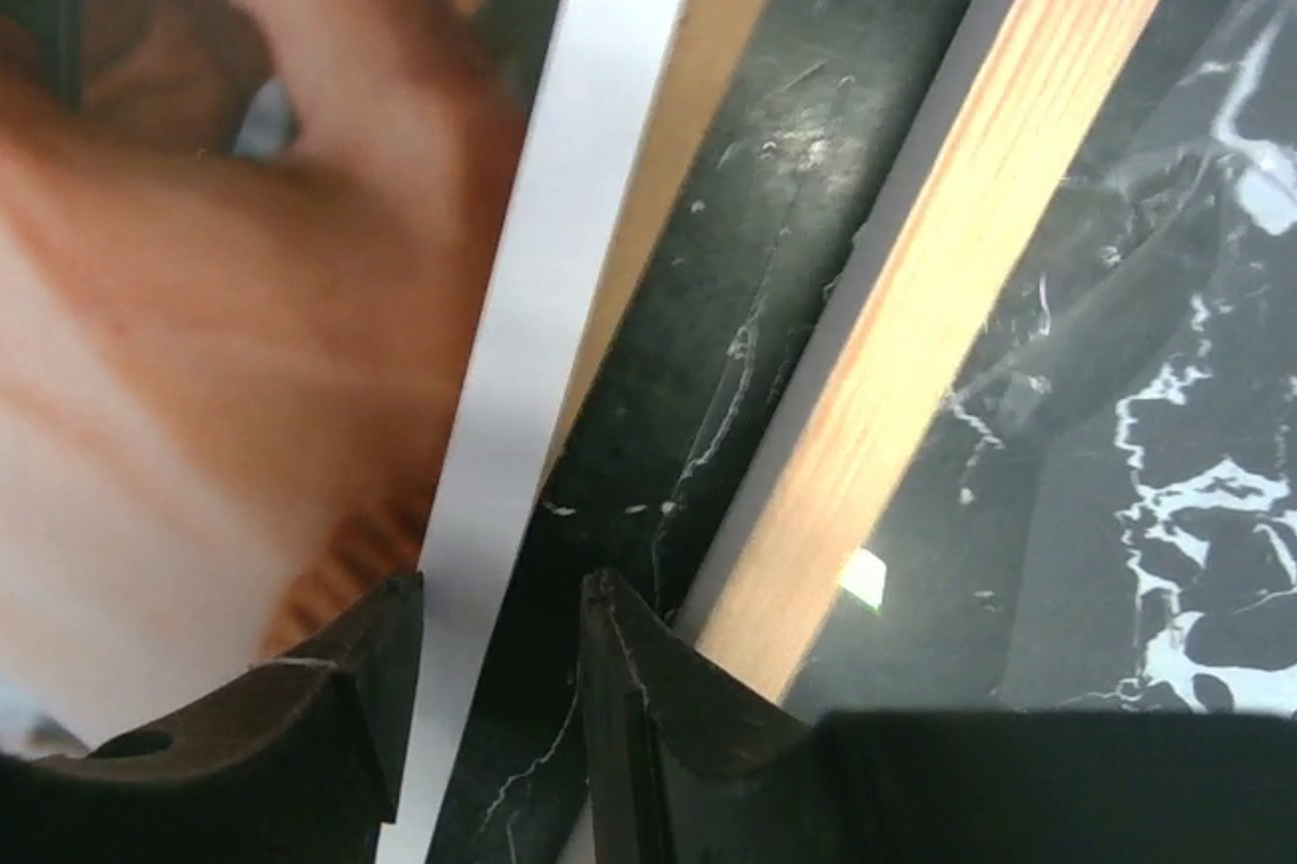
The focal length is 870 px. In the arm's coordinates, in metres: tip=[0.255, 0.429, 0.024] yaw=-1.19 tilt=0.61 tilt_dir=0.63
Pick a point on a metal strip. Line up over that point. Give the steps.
Metal strip: at (607, 58)
Where the gripper would land: (496, 590)
Error right in the image ≈ 0.018 m
Error up in the image ≈ 0.082 m
Image right, in the arm's axes = (cos(yaw), sin(yaw)) = (cos(-1.19), sin(-1.19)) = (0.372, -0.928)
Image up, in the arm's axes = (-sin(yaw), cos(yaw)) = (0.928, 0.372)
Move = error right × image right + error up × image up = 0.018 × (0.372, -0.928) + 0.082 × (0.928, 0.372) = (0.083, 0.014) m
Target = tip + move = (0.255, 0.429) + (0.083, 0.014) = (0.338, 0.443) m
Length of the move = √(0.083² + 0.014²) = 0.084 m
Lined up before moving (within 0.02 m)? 0.084 ≥ 0.02, so no
